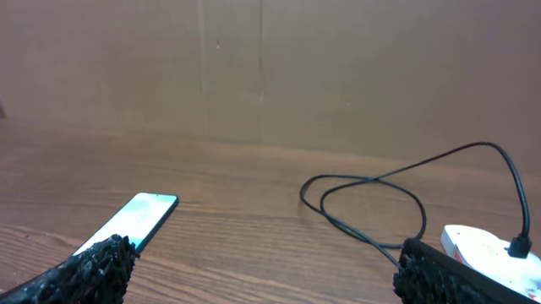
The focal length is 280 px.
Prompt: How far in front of the end effector tip, along its axis, is the phone?
a) 23.2 cm
b) 110.7 cm
c) 50.7 cm
Response: a) 23.2 cm

Prompt: To get my fingers lined up with the phone, which way and how far do I move sideways?
a) right: 18.6 cm
b) left: 18.6 cm
Response: b) left: 18.6 cm

